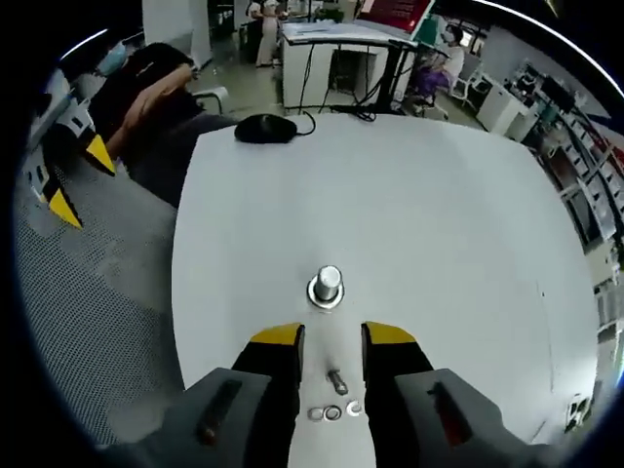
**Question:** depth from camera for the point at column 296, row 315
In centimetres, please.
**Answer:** 20 cm

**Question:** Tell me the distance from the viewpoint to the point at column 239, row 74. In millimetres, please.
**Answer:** 2525 mm

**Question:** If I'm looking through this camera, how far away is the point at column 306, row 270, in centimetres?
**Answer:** 23 cm

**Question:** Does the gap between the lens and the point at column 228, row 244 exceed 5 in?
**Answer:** Yes

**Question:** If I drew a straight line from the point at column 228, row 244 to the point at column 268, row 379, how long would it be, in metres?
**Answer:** 0.20 m

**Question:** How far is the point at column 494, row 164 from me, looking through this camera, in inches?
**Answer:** 15 in

